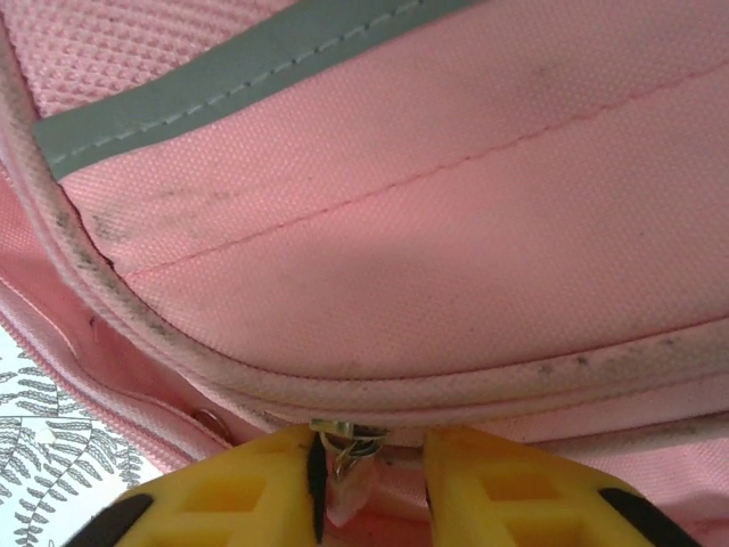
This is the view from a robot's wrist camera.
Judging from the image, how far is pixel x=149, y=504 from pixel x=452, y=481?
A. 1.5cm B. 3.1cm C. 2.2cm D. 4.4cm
D.
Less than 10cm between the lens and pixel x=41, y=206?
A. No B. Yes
B.
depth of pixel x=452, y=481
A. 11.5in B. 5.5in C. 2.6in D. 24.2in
C.
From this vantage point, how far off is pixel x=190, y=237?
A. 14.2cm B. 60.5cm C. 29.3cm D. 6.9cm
D.
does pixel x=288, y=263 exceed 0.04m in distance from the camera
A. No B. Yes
B.
